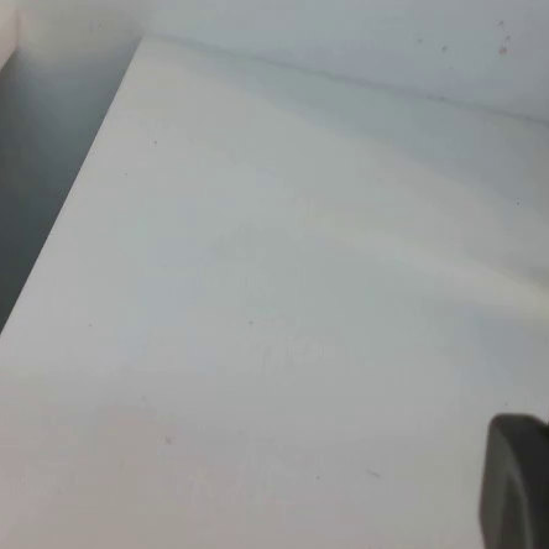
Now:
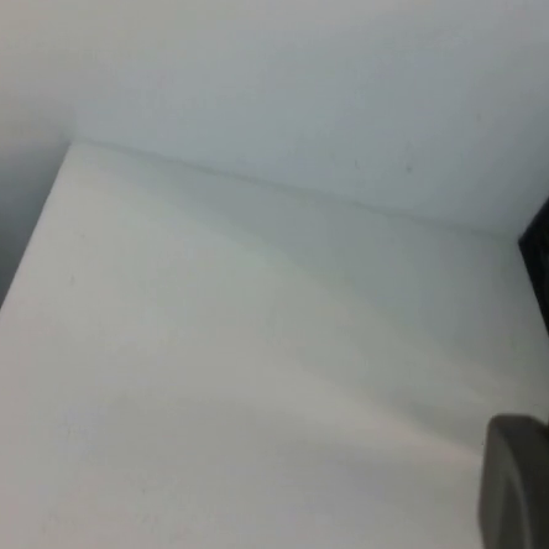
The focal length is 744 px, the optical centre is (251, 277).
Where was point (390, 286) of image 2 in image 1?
[491, 170]
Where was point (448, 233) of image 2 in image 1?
[545, 130]
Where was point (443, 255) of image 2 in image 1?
[543, 148]
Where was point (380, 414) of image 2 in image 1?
[501, 275]
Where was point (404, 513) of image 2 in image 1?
[546, 362]
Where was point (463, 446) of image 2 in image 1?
out of view
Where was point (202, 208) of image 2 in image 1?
[282, 97]
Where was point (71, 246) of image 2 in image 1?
[149, 119]
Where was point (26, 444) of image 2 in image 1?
[119, 276]
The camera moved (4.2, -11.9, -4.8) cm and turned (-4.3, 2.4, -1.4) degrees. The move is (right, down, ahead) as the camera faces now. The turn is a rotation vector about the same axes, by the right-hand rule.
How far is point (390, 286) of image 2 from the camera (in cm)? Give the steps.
Same point in image 1: (491, 170)
Lens distortion: small
Without the rotation = (491, 170) rotated by (4.3, -2.4, 1.4) degrees = (463, 120)
Shift in y = 120 - 286 = -166 px
Pixels from centre = 120 - 277 = -157 px
Depth = (focal length · move down - pixels from centre · move ahead) / shift = (744 · (-11.9) - (-157) · (-4.8)) / (-166) = (-8853.6 - 753.6) / (-166) = -9607.2 / (-166) = 57.9 cm
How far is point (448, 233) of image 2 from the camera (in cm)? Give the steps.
Same point in image 1: (545, 130)
Lens distortion: small
Without the rotation = (545, 130) rotated by (4.3, -2.4, 1.4) degrees = (518, 81)
Shift in y = 81 - 233 = -152 px
Pixels from centre = 81 - 277 = -196 px
Depth = (focal length · move down - pixels from centre · move ahead) / shift = (744 · (-11.9) - (-196) · (-4.8)) / (-152) = (-8853.6 - 940.8) / (-152) = -9794.4 / (-152) = 64.4 cm
